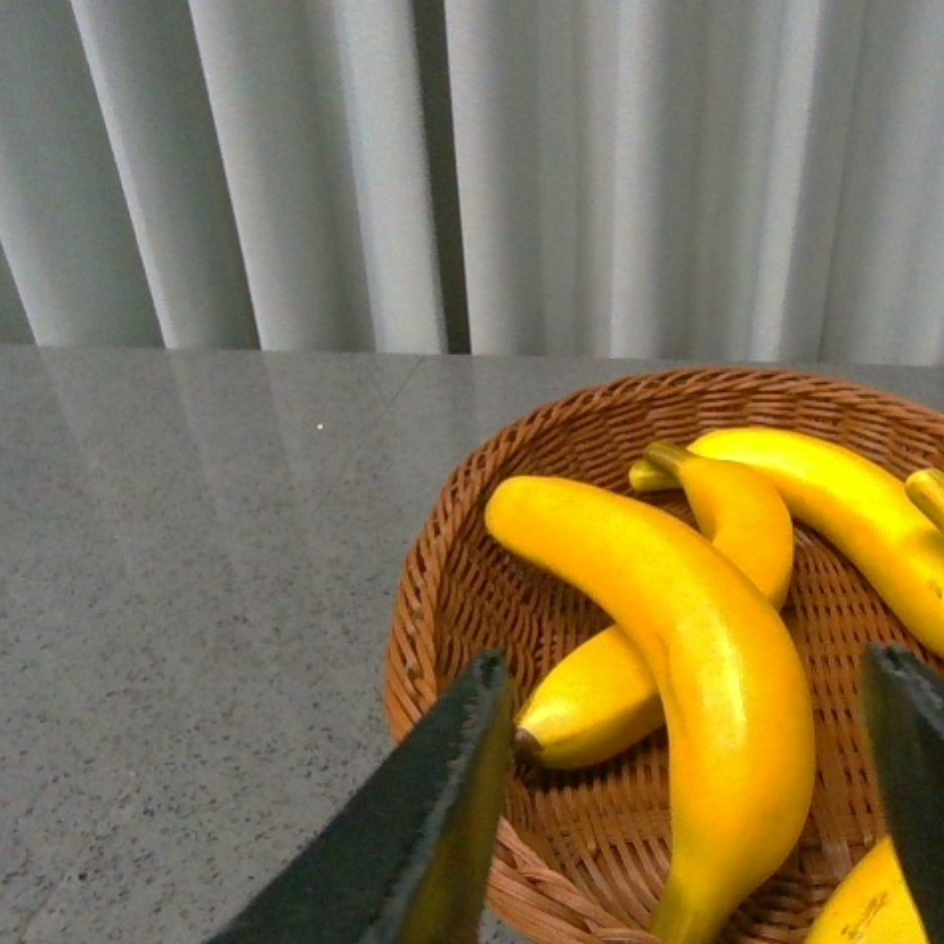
[INFO] Own-frame vertical gripper shift toward the wicker basket at 580,855: Down.
[INFO] end effector to the wicker basket at 580,855 axial: 77 mm.
[INFO] the banana at 713,642 left/right of gripper: Right.
[INFO] the banana at 713,642 ahead of fingertips along the tool axis: 100 mm.
[INFO] the wicker basket at 580,855 left/right of gripper: Left.
